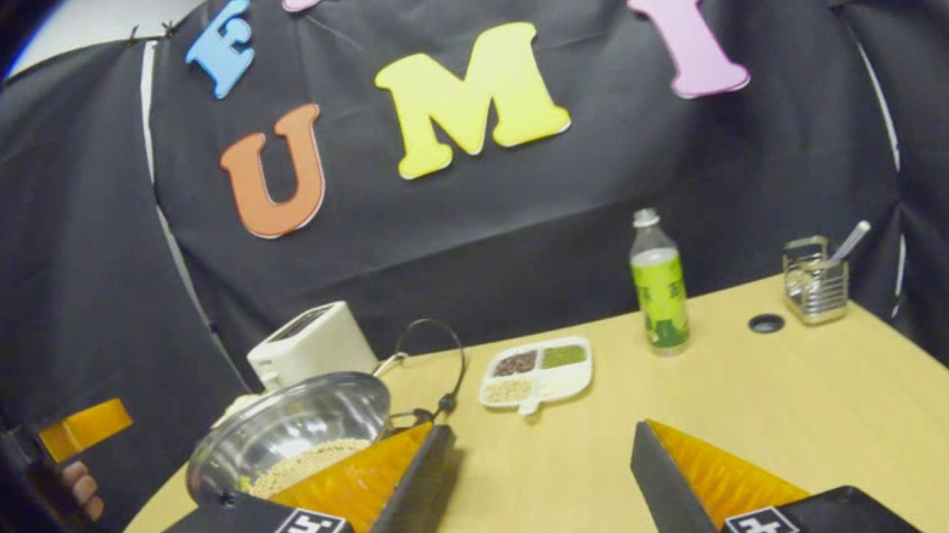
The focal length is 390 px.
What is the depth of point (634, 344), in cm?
56.1
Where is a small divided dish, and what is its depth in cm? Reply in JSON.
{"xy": [537, 371], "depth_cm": 54.9}
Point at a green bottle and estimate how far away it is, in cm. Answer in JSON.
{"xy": [656, 256], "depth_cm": 46.6}
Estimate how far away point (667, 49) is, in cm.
59.6
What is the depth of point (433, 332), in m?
0.829
